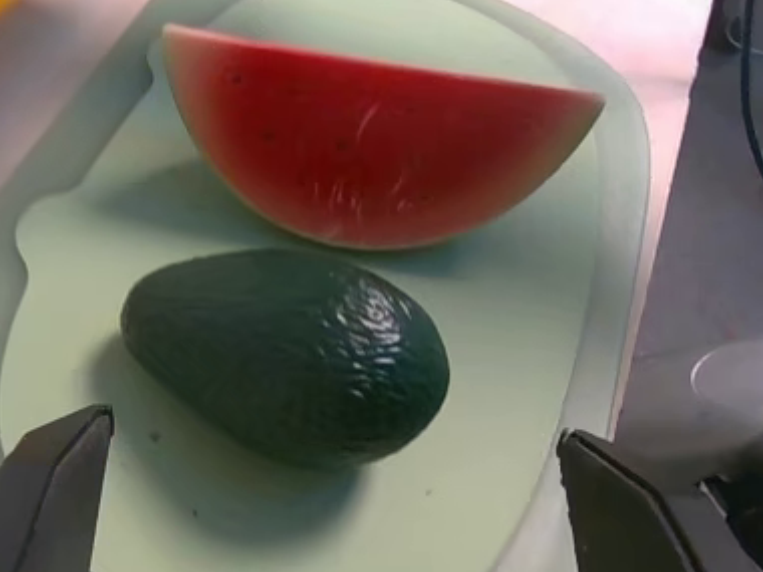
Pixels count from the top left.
The avocado is roughly 5.4 cm across.
The object referred to as the avocado is roughly 8.9 cm long.
